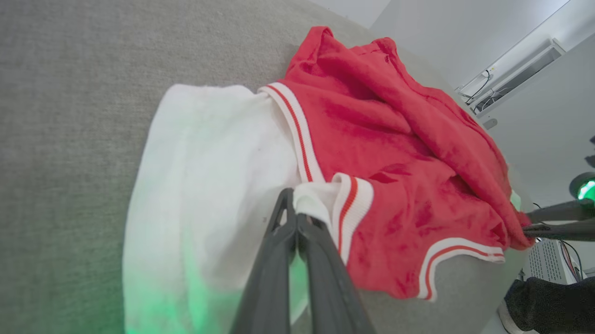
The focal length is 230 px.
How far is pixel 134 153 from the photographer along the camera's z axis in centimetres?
9.8

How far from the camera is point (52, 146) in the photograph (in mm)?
85

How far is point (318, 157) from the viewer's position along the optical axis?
0.14m

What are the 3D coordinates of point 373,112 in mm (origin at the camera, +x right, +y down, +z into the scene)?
(61, -37, 180)

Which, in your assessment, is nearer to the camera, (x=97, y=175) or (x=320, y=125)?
(x=97, y=175)

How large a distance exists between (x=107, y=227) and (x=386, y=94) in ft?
0.66

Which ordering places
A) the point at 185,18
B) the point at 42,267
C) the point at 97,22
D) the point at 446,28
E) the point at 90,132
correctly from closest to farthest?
1. the point at 42,267
2. the point at 90,132
3. the point at 97,22
4. the point at 185,18
5. the point at 446,28

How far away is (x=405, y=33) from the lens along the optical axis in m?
0.77

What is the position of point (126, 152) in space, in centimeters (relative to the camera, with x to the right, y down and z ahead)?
(-7.2, -0.3, 9.7)

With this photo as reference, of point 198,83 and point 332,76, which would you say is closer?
point 198,83

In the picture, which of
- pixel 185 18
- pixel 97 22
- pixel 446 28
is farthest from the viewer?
pixel 446 28

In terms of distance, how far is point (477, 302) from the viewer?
0.18 metres

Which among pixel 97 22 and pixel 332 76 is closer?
pixel 97 22

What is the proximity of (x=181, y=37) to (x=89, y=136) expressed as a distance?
9.1cm

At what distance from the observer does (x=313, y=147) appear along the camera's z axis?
0.458ft

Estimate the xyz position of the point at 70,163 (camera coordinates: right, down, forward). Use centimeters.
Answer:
(-8.7, 0.1, 8.6)

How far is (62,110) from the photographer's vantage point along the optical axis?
0.304 ft

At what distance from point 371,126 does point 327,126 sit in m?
0.05

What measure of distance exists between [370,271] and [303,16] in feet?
0.89

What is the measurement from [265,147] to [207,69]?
0.07 meters

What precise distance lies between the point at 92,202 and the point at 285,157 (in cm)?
8.4

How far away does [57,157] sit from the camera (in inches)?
3.32

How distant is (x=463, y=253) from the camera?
18.9 centimetres
